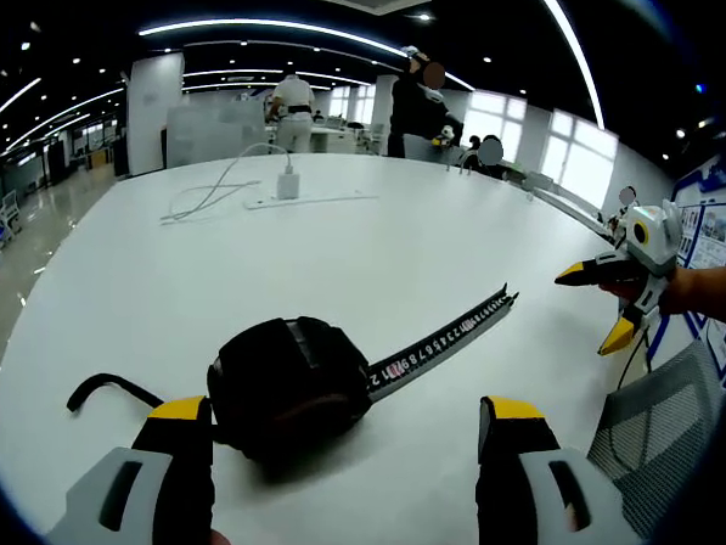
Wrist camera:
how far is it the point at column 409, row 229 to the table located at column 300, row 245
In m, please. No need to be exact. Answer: 0.20 m.
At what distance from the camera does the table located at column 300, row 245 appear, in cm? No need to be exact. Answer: 35 cm.
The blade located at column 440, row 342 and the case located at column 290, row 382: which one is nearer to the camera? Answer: The case.
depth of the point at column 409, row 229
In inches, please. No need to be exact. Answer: 18 in.
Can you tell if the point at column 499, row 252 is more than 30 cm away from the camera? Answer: Yes.
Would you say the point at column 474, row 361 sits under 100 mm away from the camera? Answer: No.
